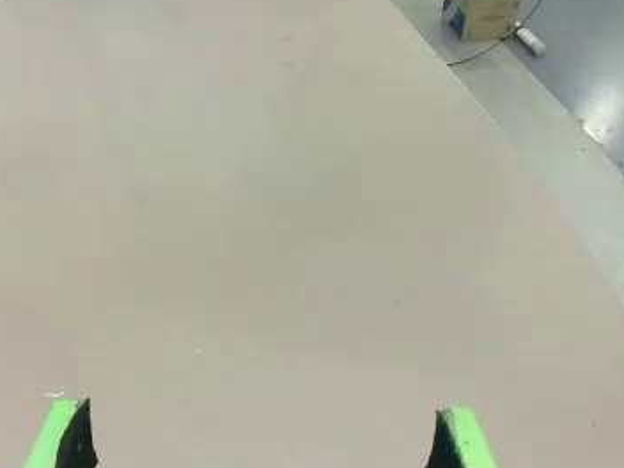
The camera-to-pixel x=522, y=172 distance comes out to sixty-six centimetres.
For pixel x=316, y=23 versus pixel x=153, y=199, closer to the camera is pixel x=153, y=199.
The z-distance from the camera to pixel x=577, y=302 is fifty-five centimetres.
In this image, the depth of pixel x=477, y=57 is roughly two hundred forty centimetres.
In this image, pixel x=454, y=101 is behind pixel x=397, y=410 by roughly twenty-five centimetres.
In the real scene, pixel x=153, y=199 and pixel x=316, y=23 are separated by thirty-seven centimetres, point to point.
